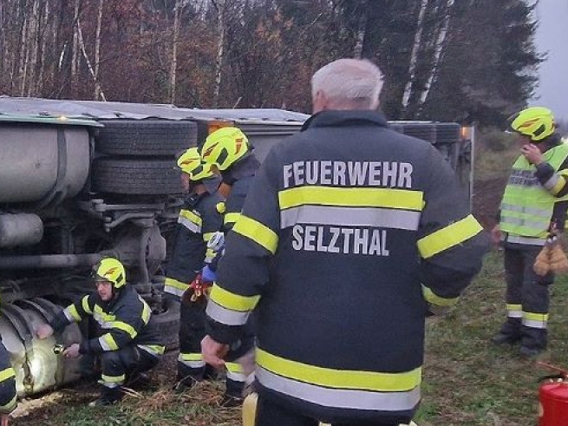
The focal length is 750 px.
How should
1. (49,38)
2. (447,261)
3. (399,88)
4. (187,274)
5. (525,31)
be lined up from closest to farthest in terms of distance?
(447,261) < (187,274) < (49,38) < (399,88) < (525,31)

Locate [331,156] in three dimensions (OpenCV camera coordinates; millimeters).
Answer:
(136, -159, 2116)

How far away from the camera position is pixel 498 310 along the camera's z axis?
6502mm

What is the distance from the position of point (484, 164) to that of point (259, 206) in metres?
22.4

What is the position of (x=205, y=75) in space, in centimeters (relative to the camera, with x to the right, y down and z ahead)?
(-159, -284, 1558)

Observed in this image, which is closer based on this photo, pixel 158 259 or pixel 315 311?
pixel 315 311

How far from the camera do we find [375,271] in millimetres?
2093

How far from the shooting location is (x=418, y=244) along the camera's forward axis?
6.99 feet

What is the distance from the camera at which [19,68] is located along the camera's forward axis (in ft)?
42.8

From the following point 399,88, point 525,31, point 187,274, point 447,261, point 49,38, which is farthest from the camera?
point 525,31

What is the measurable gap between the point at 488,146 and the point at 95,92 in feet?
52.5

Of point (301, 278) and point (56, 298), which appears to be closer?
point (301, 278)

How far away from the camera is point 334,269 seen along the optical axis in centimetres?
210

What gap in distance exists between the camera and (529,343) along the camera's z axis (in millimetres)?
5053

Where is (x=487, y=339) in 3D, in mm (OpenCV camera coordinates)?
(1540, 957, 5573)

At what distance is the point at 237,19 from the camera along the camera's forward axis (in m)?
15.5

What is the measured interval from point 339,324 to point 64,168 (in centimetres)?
316

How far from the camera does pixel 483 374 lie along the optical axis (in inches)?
187

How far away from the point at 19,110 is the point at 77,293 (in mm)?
1328

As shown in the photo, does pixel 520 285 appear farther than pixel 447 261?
Yes

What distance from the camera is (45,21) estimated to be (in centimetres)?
1301

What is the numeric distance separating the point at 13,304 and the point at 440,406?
2795 millimetres

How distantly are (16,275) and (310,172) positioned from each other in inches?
137
